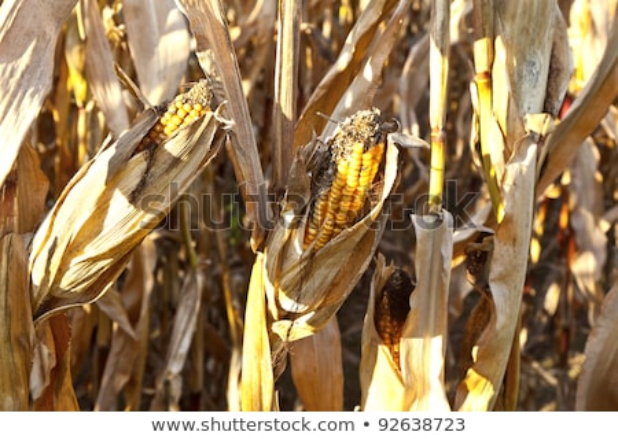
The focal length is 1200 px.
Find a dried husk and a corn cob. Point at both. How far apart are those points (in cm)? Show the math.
Dried husk: at (113, 210), depth: about 100.3 cm
Corn cob: at (346, 177), depth: about 95.4 cm
Difference across the image: about 19.6 cm
Depth difference = 100.3 - 95.4 = 4.9 cm
Straight-line distance = sqrt(difference across the image^2 + depth difference^2) = sqrt(19.6^2 + 4.9^2) = 20.2 cm
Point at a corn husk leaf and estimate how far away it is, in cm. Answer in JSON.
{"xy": [504, 286], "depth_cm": 106.6}
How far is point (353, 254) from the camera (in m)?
1.019
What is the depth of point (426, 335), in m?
1.047
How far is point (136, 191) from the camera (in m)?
0.997
